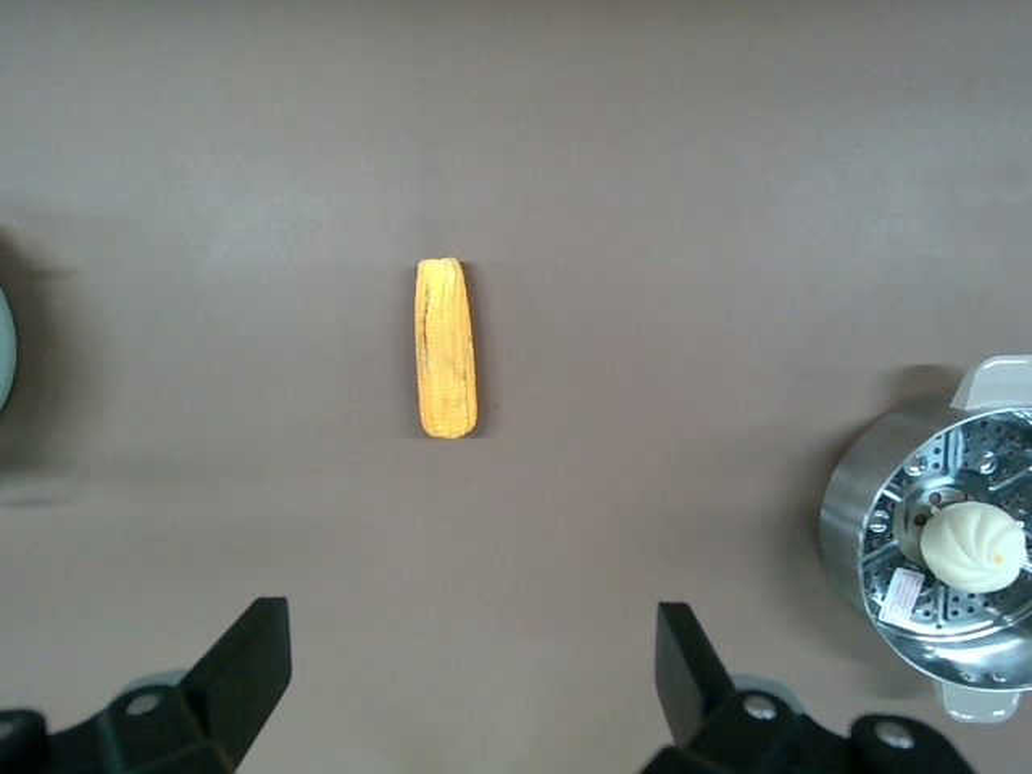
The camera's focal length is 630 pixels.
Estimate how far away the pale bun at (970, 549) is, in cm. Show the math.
True span ≈ 7.8 cm
Edges: (955, 587), (990, 505)
Span in the image = √((990 − 955)² + (587 − 505)²) = 89 px
Distance = focal length × true span ÷ span in the image = 630 × 7.8 ÷ 89 = 55.2 cm
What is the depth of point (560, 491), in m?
0.58
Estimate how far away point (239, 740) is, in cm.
12.1
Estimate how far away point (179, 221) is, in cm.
56.0
